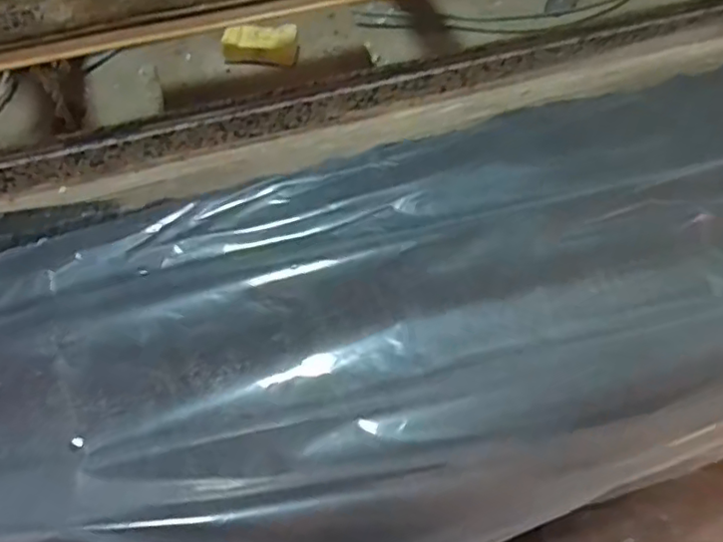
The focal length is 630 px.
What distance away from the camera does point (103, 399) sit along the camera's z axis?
13.02 inches

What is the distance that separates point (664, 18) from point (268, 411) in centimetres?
38.2

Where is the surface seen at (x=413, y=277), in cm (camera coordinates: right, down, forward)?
(3.0, 0.4, 36.7)

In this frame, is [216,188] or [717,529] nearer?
[216,188]

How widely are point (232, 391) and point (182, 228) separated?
0.110 meters

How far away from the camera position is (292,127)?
0.423 meters

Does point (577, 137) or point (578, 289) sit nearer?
point (578, 289)

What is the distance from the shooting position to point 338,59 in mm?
434

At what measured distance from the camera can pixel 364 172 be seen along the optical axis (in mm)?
402

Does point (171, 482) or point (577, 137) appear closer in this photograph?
point (171, 482)

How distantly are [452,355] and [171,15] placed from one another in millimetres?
244

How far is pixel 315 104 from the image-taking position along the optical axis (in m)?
0.413

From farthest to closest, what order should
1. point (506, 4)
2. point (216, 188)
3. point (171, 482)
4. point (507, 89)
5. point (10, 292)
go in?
1. point (506, 4)
2. point (507, 89)
3. point (216, 188)
4. point (10, 292)
5. point (171, 482)

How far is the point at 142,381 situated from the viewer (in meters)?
0.338

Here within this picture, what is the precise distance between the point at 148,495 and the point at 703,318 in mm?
306

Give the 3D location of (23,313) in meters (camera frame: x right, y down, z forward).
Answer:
(-0.192, 0.024, 0.350)

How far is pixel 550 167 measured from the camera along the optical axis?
1.345 feet

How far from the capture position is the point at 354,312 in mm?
359

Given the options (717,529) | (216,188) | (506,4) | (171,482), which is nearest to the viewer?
(171,482)

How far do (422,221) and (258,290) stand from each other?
10.9 cm

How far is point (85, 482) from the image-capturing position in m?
0.305

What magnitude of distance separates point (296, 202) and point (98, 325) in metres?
0.137

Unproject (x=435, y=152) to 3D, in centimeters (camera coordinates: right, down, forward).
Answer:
(4.8, -7.8, 41.3)
